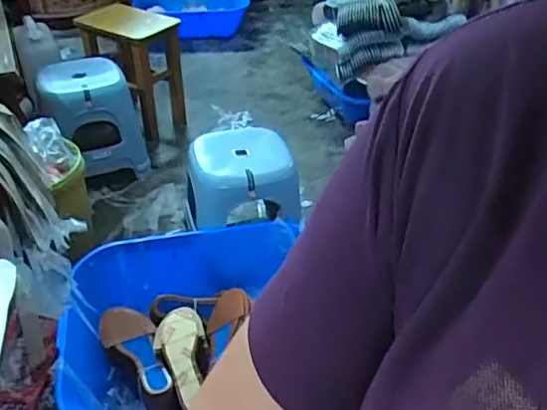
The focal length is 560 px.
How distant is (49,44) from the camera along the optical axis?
212.4cm

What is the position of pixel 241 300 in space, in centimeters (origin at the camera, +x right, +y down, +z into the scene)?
(-6.8, 20.0, 117.8)

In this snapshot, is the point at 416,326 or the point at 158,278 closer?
the point at 416,326

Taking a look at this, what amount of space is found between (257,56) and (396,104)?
8.001ft

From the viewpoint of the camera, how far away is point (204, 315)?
1257 mm

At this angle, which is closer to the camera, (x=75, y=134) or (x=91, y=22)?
(x=75, y=134)

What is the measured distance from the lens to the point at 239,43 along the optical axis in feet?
8.738

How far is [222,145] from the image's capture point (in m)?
1.458

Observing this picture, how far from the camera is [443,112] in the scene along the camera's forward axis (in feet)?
0.708

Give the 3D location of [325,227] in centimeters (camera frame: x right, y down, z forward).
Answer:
(2.7, 1.2, 29.4)

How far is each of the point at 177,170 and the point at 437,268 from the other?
67.01 inches

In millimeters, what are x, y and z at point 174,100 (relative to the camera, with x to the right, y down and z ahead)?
(-346, -367, 1957)

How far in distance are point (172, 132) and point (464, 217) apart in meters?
1.850

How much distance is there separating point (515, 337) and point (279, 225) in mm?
1218

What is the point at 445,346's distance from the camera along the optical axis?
0.204 meters

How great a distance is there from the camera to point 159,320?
1.208 meters

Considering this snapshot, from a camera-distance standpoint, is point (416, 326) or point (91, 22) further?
point (91, 22)

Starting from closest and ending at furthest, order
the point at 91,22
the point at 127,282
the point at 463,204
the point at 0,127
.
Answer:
the point at 463,204 < the point at 0,127 < the point at 127,282 < the point at 91,22

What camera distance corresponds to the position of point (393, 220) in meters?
0.223

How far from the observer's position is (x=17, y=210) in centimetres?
76.9

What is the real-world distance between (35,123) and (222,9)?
154.6 centimetres

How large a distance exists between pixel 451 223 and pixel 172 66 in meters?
2.392

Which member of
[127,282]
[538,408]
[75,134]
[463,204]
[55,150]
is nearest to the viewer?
[538,408]
